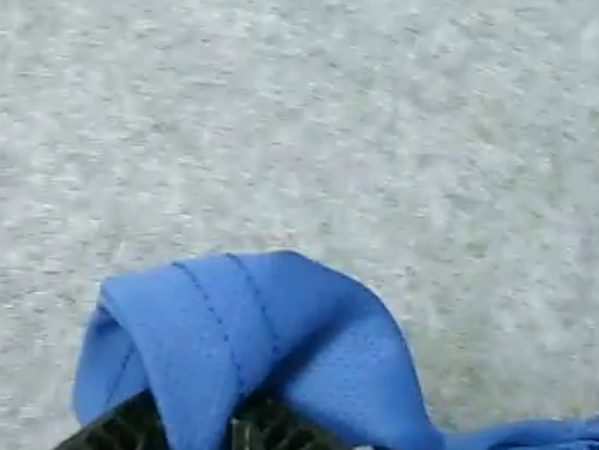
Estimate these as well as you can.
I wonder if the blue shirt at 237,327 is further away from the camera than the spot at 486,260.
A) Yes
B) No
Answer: B) No
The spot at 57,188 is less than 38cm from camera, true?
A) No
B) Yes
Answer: B) Yes
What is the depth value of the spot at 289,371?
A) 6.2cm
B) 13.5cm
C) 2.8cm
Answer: B) 13.5cm
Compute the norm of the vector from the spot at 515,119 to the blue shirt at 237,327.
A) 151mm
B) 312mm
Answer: A) 151mm
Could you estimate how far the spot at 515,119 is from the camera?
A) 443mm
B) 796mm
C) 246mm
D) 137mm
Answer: C) 246mm
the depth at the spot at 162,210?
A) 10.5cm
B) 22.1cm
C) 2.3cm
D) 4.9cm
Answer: B) 22.1cm
